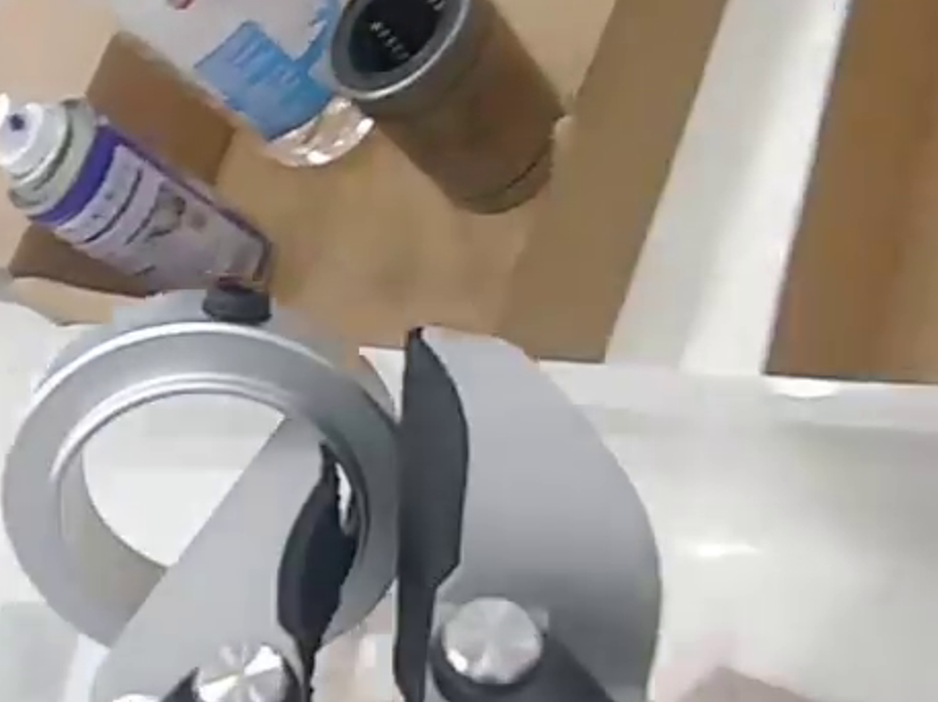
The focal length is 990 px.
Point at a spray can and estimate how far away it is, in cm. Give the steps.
Position in the image: (79, 173)
Edge pixels: (84, 251), (153, 153)
Apparent span = √((153 - 84)² + (251 - 153)²) = 120 px
True span ≈ 4.0 cm
Distance from the camera = focal length · true span / apparent span = 990 · 4.0 / 120 = 33.0 cm
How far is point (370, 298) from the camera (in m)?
0.351
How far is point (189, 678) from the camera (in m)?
0.088
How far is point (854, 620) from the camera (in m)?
0.232
